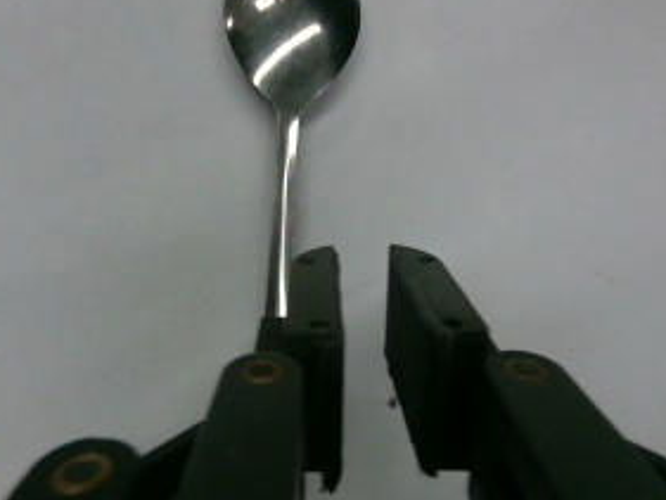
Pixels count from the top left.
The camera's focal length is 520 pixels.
### Camera distance of the spoon at (290, 77)?
A. 5 cm B. 14 cm C. 3 cm D. 8 cm
B. 14 cm

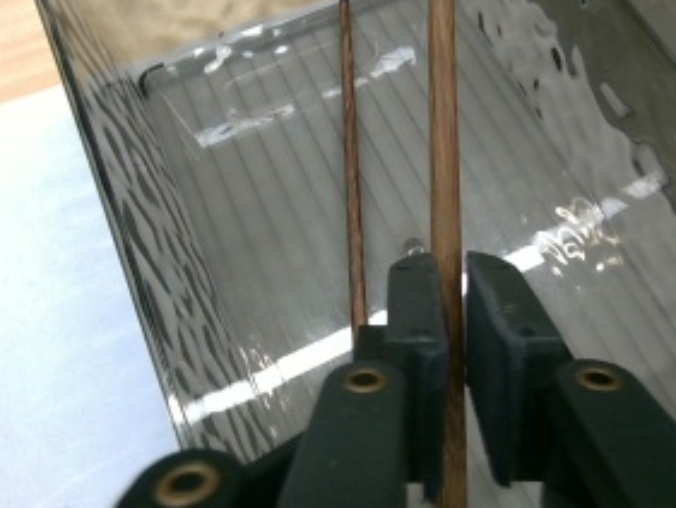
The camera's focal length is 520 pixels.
### Camera distance of the spot at pixel (87, 306)?
A. 21 cm B. 45 cm
A. 21 cm

